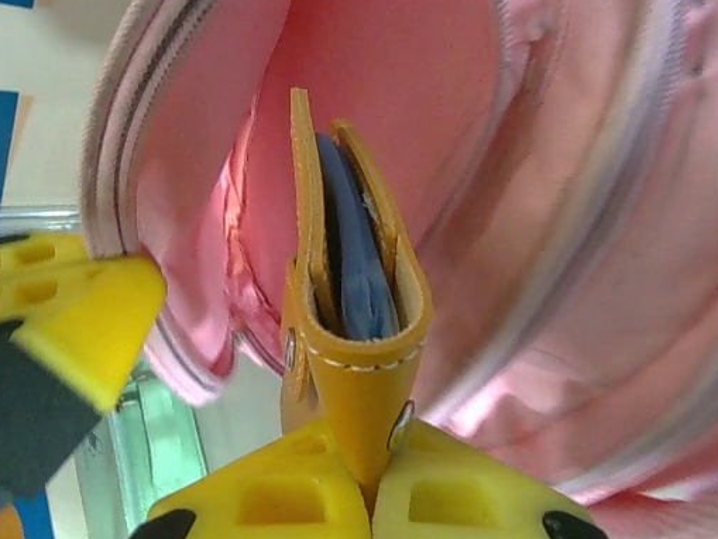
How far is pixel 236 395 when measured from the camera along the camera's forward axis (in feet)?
1.813

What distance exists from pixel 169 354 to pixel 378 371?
13.0 cm

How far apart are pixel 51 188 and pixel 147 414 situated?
413 mm

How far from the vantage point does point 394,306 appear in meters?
0.073

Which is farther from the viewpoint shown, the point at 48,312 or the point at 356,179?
the point at 48,312

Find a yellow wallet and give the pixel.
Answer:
(349, 336)

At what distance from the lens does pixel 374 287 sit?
74 mm

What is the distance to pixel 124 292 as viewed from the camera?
0.148m

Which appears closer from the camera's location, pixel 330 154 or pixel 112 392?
pixel 330 154

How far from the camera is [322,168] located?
8.7 cm

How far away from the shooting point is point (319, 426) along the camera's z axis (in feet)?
0.281

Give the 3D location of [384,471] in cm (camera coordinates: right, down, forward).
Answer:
(0.3, 2.6, 7.3)

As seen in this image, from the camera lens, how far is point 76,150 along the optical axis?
0.751 meters

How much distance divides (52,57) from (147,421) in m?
0.410

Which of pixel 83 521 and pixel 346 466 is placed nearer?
pixel 346 466

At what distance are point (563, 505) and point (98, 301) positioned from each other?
0.120 m

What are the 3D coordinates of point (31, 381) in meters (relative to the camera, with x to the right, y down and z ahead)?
(-0.079, 0.027, 0.134)

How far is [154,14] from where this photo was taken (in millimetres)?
115
